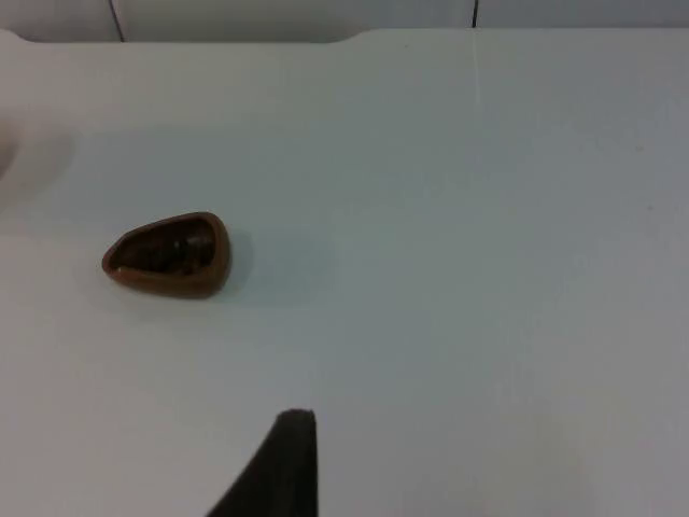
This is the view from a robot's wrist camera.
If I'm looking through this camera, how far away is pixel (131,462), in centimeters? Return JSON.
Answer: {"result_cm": 41.3}
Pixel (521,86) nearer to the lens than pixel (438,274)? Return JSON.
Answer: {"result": false}
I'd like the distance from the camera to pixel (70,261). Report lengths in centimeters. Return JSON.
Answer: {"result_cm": 52.3}
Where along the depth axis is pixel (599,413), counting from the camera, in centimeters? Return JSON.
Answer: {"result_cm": 42.2}
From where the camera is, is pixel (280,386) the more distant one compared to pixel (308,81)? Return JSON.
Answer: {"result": false}
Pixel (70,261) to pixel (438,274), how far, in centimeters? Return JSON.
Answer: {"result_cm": 29.0}
